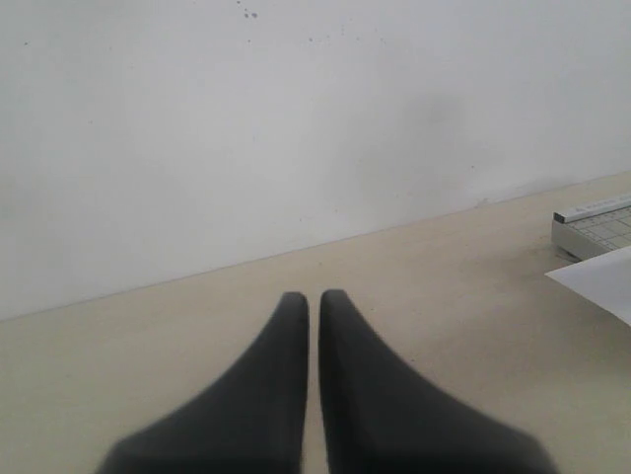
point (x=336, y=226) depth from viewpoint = 70.0 cm.
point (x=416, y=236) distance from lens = 67.2 cm.
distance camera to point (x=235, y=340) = 52.5 cm.
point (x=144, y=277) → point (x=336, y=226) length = 28.4 cm.
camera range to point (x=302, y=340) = 9.1 cm.
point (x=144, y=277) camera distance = 67.5 cm.
